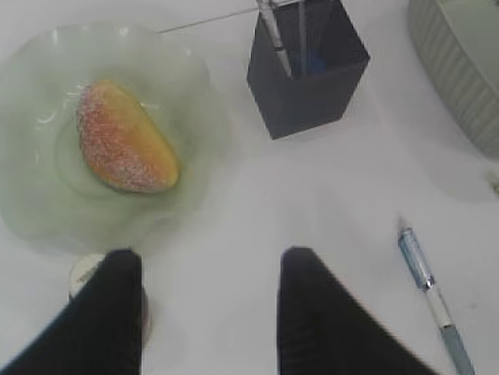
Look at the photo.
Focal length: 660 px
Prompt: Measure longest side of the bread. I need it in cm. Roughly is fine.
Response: 11

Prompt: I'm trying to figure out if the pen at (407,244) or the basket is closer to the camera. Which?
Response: pen

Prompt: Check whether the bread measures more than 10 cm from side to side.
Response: No

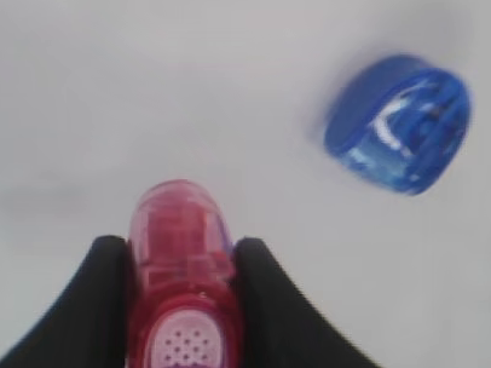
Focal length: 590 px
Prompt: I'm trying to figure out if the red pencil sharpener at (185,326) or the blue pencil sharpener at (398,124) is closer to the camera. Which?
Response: red pencil sharpener

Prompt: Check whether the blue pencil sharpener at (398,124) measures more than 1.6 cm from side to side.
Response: Yes

